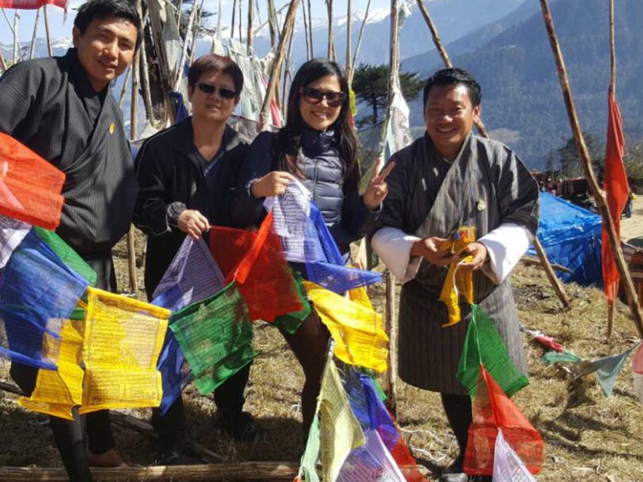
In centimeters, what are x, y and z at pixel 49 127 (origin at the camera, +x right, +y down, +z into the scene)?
(-68, -28, 167)

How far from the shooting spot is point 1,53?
5276 millimetres

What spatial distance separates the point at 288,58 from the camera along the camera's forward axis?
15.0 feet

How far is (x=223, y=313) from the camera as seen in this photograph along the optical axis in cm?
187

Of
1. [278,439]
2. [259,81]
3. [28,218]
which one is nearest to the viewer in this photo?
[28,218]

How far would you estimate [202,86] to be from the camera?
77.1 inches

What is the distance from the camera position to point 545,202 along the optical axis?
38.3 ft

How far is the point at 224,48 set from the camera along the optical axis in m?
3.93

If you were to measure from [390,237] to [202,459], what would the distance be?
1057mm

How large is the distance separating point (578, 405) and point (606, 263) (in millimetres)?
829

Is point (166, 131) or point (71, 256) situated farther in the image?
point (166, 131)

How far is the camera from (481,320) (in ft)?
6.88

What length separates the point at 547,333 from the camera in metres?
4.33

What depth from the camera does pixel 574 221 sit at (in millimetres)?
11326

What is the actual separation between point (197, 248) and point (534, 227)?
3.35 ft

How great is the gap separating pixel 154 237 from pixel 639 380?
86.5 inches

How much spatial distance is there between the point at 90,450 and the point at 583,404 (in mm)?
2259

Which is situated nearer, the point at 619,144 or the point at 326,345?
the point at 326,345

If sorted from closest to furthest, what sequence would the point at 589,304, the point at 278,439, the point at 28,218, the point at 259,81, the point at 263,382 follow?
1. the point at 28,218
2. the point at 278,439
3. the point at 263,382
4. the point at 259,81
5. the point at 589,304

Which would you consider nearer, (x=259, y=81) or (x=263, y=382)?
(x=263, y=382)

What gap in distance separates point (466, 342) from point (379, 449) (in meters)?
0.42

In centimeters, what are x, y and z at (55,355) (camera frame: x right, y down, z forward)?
(-65, 28, 162)

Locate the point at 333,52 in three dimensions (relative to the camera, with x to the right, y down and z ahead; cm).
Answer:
(7, -109, 393)
